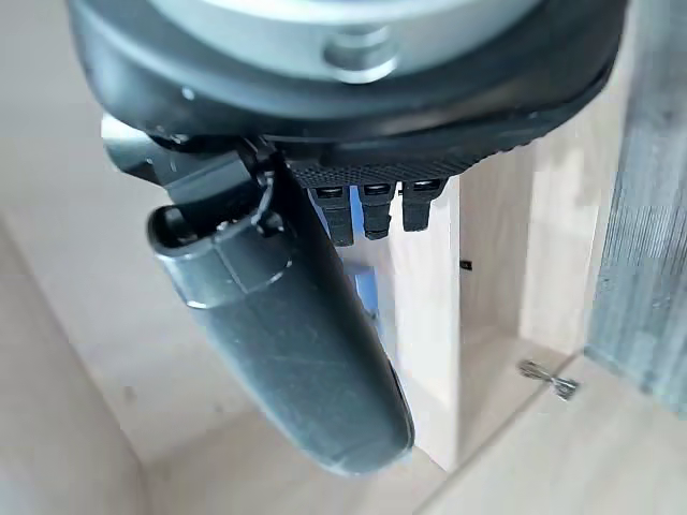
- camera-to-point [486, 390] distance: 55.7 cm
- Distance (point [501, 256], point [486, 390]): 25.3 cm
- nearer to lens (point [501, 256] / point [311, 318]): point [311, 318]
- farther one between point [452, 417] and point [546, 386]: point [546, 386]
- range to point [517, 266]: 61.6 cm
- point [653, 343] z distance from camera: 56.3 cm
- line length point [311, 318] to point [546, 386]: 65.1 cm
